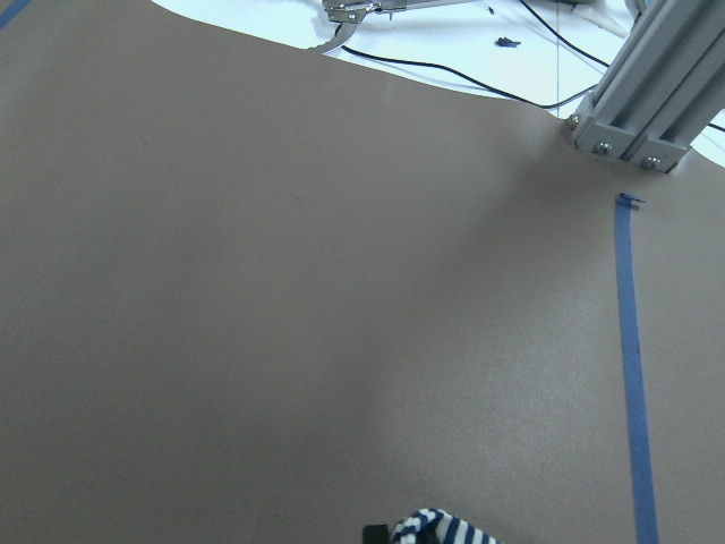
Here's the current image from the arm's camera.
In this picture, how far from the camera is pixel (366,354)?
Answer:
9.6in
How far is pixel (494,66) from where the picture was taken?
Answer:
22.0in
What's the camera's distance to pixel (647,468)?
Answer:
9.3in
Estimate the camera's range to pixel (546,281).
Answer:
11.2in
